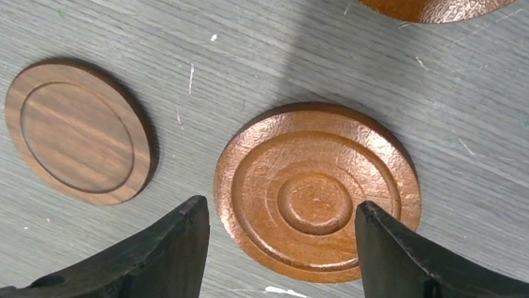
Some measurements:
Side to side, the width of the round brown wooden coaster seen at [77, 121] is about 3.4 inches.
